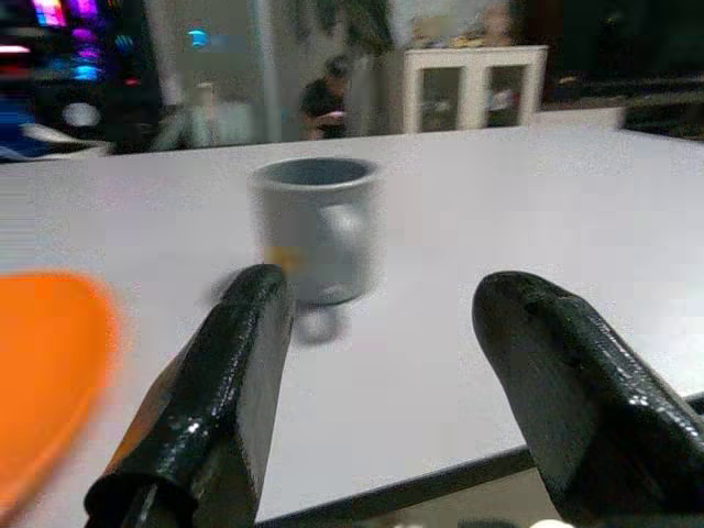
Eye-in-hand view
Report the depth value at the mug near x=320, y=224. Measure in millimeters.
267
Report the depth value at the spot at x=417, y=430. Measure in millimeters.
206
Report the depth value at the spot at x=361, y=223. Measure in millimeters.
286
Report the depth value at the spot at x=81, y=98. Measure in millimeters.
983
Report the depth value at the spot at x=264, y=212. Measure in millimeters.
276
